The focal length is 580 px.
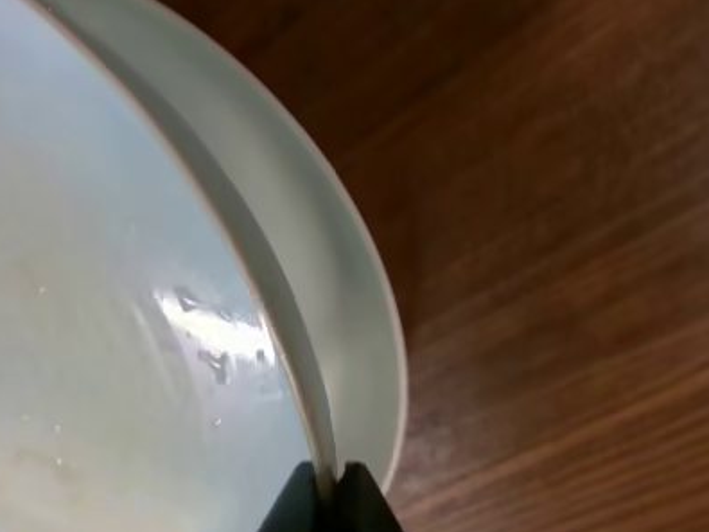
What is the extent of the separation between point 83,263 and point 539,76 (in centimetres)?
9.7

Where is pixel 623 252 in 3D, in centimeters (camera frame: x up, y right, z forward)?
(0.3, 5.6, 12.4)

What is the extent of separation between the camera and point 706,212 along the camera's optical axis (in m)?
0.119

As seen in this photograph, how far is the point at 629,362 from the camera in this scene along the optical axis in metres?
0.134

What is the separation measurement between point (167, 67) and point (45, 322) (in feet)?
0.198

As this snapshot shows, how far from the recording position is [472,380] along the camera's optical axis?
0.142 metres

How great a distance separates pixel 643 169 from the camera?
0.384ft

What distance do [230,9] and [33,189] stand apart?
0.174ft

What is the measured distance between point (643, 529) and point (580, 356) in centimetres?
5.5

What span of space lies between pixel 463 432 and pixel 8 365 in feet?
0.362

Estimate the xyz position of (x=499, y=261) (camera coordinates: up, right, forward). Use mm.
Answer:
(1, 32, 129)

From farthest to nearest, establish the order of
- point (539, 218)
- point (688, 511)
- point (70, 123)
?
point (688, 511), point (539, 218), point (70, 123)

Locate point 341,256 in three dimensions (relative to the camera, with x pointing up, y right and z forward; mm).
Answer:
(2, -3, 117)

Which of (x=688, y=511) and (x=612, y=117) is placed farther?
(x=688, y=511)

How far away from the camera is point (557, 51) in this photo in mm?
111

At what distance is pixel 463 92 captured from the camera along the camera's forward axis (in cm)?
11.6

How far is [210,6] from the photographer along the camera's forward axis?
117mm

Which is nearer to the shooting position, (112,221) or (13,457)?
(112,221)

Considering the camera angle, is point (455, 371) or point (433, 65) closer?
point (433, 65)

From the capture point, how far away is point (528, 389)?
0.462 ft

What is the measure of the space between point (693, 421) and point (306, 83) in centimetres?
11.7

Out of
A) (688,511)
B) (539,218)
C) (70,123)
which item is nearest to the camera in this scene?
(70,123)

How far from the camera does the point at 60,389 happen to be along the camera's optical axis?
0.126 meters
